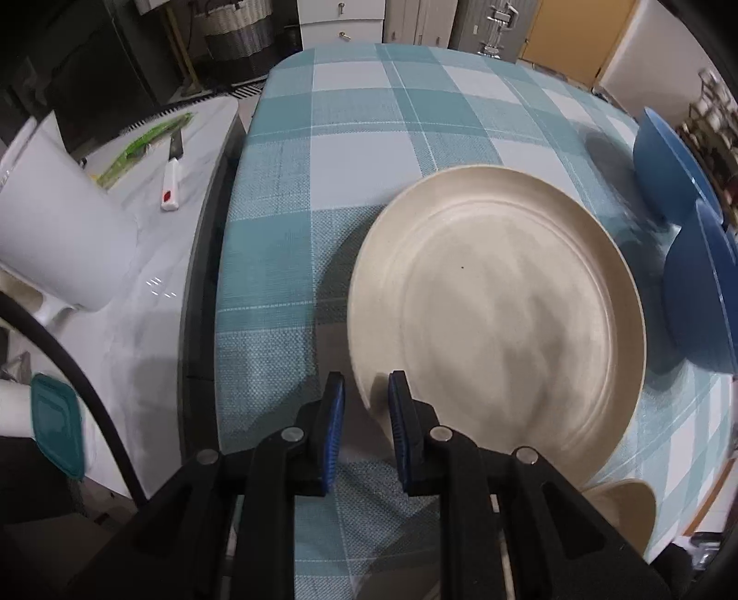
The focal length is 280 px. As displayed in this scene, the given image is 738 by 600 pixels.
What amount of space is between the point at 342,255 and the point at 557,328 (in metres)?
0.137

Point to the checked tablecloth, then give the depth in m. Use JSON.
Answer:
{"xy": [369, 138], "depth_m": 0.188}

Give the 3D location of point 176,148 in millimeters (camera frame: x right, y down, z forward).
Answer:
(-277, -232, 298)

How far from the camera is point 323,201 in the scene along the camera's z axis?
169 millimetres

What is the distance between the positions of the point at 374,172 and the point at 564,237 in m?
0.140

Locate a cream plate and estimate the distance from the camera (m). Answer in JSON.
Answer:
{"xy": [498, 314], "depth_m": 0.144}

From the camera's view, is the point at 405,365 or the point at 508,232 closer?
the point at 405,365

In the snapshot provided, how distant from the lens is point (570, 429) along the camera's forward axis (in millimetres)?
124

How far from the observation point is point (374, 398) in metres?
0.114

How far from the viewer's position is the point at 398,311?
141 mm

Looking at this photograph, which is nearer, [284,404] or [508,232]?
[284,404]

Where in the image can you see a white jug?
[60,231]

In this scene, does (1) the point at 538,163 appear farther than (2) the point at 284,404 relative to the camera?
Yes

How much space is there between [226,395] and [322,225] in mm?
112

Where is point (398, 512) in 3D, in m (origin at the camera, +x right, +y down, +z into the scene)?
(0.017, 0.106, 0.118)

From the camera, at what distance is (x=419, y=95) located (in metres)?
0.210

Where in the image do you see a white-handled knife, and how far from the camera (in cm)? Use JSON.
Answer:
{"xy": [172, 184], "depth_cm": 26.4}

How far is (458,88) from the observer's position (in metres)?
0.220

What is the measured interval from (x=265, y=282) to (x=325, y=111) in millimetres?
161

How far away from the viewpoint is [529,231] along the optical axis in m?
0.157

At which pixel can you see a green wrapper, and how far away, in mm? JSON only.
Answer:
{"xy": [148, 143], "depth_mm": 294}

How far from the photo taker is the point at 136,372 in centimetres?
21.4
